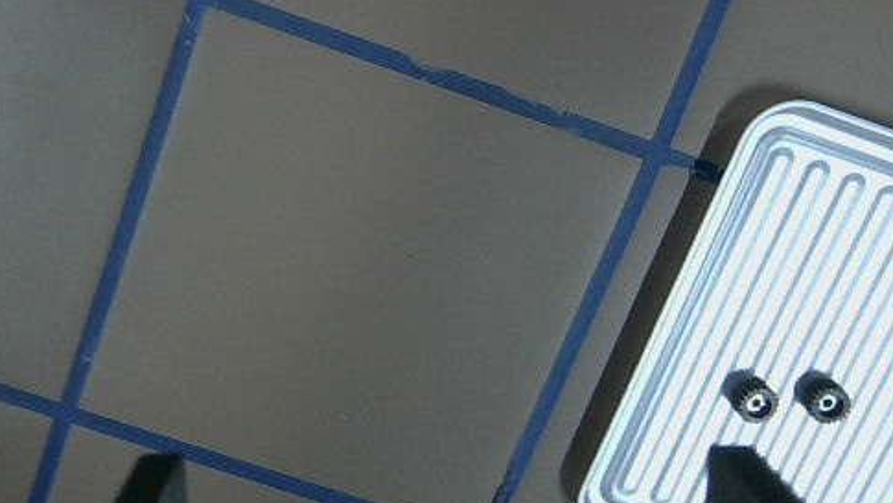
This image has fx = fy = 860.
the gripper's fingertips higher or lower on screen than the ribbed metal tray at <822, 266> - lower
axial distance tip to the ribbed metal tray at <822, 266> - 28 centimetres
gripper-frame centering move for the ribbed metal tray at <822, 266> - right 22 centimetres / down 3 centimetres
